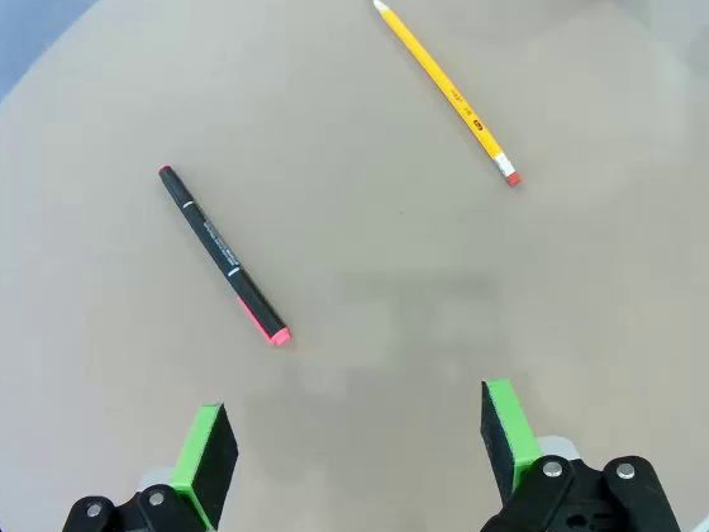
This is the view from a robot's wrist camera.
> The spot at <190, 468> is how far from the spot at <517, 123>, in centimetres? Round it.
about 24 centimetres
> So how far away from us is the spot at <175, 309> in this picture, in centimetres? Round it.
about 27 centimetres
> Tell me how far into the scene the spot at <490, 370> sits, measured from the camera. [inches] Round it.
about 9 inches
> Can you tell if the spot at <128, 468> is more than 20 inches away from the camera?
no
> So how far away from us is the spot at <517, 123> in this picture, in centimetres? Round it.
about 25 centimetres
